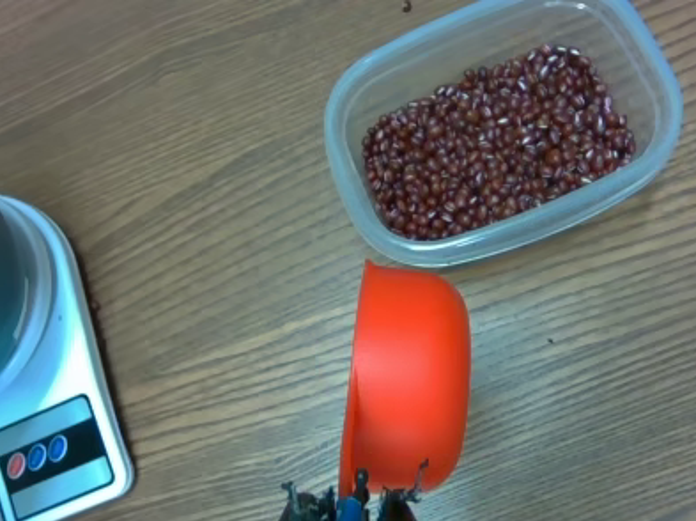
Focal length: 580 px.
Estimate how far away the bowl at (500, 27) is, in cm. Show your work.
Actual span ≈ 16.0 cm
Edges: (340, 195), (661, 54)
Apparent span = sqrt((661 - 340)^2 + (195 - 54)^2) = 351 px
Depth = focal length * actual span / apparent span = 580 * 16.0 / 351 = 26.4 cm
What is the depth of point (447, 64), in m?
0.300
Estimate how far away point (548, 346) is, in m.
0.315
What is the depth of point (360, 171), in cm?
30.2
